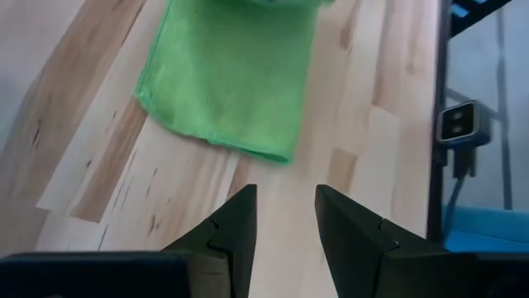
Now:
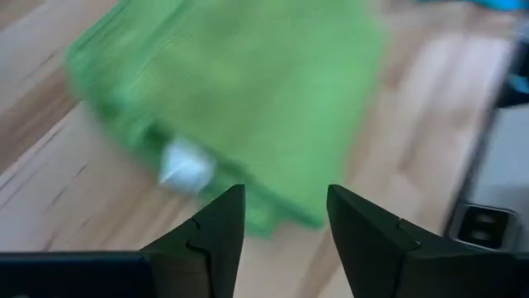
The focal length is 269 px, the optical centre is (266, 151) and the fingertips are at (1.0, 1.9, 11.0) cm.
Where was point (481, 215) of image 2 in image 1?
[455, 113]
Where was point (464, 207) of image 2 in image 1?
[441, 113]
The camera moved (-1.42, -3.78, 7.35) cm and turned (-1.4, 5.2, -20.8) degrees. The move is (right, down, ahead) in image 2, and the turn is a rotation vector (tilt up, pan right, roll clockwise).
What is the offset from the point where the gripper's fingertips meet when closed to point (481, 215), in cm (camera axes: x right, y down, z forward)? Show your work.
In image 1: (455, 113)
Lens distortion: small
Without the rotation = (455, 113) rotated by (1.4, -5.2, 20.8) degrees = (423, 170)
Shift in x = 423 - 481 = -58 px
Pixels from centre = 423 - 266 = 157 px
Depth = (focal length * move right - pixels from centre * move ahead) / shift = (269 * (-1.42) - 157 * 7.35) / (-58) = (-381.98 - 1153.95) / (-58) = -1535.93 / (-58) = 26.5 cm
Right of the camera: about 21.6 cm
Down from the camera: about 6.4 cm
From the fingertips = (right, down, depth) - fingertips = (21.6, 6.4, 26.5) - (1.0, 1.9, 11.0) = (20.6, 4.5, 15.5) cm
Between the fingers? no
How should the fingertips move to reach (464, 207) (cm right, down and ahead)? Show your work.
In image 1: (441, 113)
Lens distortion: small
Without the rotation = (441, 113) rotated by (1.4, -5.2, 20.8) degrees = (412, 166)
Shift in x = 412 - 464 = -52 px
Pixels from centre = 412 - 266 = 146 px
Depth = (focal length * move right - pixels from centre * move ahead) / shift = (269 * (-1.42) - 146 * 7.35) / (-52) = (-381.98 - 1073.1) / (-52) = -1455.08 / (-52) = 28.0 cm
Right of the camera: about 20.9 cm
Down from the camera: about 5.9 cm
From the fingertips = (right, down, depth) - fingertips = (20.9, 5.9, 28.0) - (1.0, 1.9, 11.0) = (19.9, 4.0, 17.0) cm
Between the fingers? no
